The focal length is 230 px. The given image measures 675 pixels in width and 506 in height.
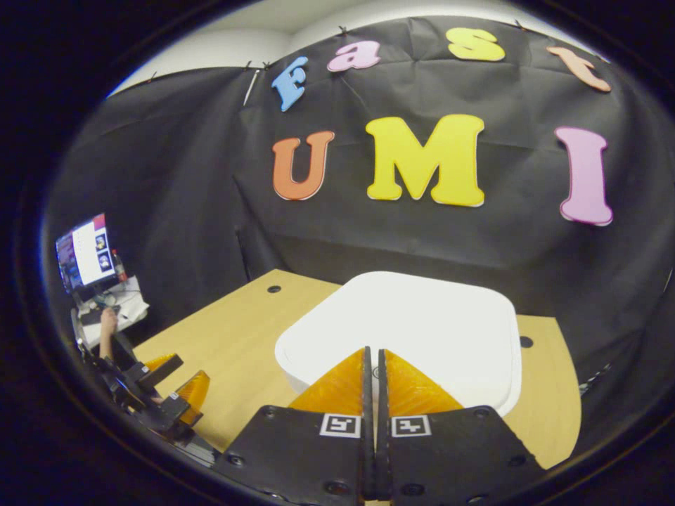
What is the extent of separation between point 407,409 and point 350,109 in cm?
85.3

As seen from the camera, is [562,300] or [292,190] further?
[292,190]

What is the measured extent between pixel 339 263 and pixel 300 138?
59.1 cm

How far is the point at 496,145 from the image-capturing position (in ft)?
1.39

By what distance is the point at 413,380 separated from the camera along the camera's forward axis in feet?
0.33

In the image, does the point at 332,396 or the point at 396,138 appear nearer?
the point at 332,396

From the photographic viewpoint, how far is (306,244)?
0.91 meters

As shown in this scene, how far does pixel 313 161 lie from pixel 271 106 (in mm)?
468

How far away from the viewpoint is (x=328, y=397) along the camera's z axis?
0.09 m

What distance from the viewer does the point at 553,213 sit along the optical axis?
36.6 cm

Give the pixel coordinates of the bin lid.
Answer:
(410, 327)

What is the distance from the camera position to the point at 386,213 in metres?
0.69

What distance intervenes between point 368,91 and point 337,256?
0.70 meters

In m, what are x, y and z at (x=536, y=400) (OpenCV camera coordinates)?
(0.394, 0.357, 0.223)

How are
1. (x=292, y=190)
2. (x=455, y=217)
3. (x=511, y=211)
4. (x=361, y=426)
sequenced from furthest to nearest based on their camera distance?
(x=292, y=190)
(x=455, y=217)
(x=511, y=211)
(x=361, y=426)

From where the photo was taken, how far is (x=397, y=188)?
0.64 m

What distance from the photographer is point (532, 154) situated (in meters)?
0.36

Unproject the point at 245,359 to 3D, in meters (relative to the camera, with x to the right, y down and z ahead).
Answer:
(-0.255, 0.304, 0.492)
